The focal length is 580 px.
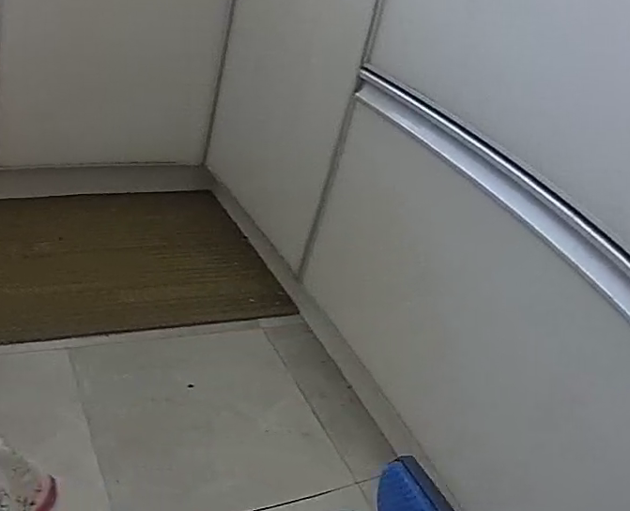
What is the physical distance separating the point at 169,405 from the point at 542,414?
43.9cm

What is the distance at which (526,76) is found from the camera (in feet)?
1.60

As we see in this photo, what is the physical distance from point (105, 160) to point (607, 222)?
32.88 inches

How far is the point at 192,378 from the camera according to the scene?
2.405ft

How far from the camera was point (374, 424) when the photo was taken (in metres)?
0.76

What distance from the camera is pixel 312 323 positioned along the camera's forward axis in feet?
2.89

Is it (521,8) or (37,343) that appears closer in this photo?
(521,8)

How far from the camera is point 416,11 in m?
0.59

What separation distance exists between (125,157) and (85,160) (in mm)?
73

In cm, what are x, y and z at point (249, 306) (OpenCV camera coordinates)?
(-10.2, 7.8, 89.5)

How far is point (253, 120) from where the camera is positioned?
92.0cm

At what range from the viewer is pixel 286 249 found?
2.818ft

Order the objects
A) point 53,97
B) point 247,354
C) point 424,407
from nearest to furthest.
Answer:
point 424,407 < point 247,354 < point 53,97

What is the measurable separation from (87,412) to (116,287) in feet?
0.82

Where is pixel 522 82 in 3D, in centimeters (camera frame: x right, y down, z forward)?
(19.6, -15.6, 49.1)

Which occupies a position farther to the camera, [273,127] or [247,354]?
[273,127]

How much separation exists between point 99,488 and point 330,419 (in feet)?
1.04

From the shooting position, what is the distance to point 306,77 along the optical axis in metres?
0.78

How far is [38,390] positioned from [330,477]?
1.230 feet

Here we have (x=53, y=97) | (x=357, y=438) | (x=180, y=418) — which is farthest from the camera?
(x=53, y=97)

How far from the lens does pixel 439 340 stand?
0.60 m

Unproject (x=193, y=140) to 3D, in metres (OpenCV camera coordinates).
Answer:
(-0.218, -0.217, 1.050)

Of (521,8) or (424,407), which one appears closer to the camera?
(521,8)
